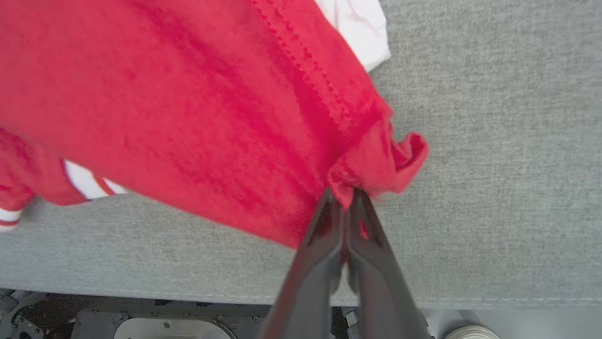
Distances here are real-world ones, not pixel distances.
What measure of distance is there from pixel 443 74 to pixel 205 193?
9.4 cm

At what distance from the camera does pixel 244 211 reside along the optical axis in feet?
0.419

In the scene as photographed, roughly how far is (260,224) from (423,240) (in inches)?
2.47

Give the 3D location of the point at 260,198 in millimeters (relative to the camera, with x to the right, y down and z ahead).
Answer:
(-15, 11, 126)

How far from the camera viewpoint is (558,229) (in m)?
0.112

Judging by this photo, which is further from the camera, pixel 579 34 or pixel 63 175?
pixel 63 175

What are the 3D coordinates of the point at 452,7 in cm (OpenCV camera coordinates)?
(4.7, -5.0, 9.7)

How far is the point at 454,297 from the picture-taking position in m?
0.130

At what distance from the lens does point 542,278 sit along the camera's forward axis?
4.68 inches

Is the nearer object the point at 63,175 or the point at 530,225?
the point at 530,225

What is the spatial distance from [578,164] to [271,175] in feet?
0.352

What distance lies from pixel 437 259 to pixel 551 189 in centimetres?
4.8

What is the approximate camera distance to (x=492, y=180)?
4.42 inches

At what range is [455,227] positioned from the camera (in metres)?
0.121

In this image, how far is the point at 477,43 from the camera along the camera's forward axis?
0.098 metres

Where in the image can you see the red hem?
[386,160]

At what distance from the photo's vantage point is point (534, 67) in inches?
3.80
